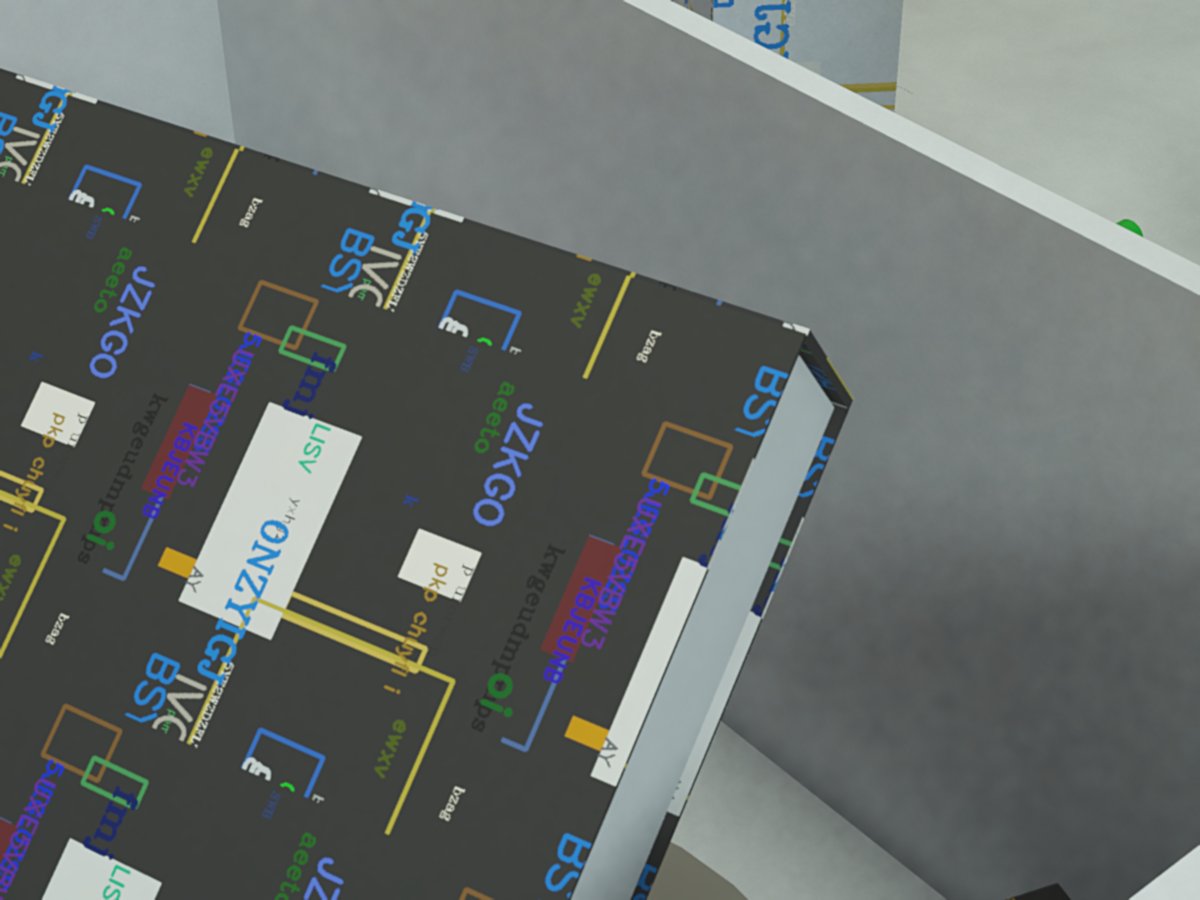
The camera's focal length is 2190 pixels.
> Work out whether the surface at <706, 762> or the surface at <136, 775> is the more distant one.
surface at <706, 762>
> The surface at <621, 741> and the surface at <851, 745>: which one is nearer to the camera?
surface at <621, 741>
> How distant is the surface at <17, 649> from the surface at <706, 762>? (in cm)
20.5
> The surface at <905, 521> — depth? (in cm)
41.8
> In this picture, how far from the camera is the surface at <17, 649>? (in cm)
32.3
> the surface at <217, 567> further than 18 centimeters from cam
yep
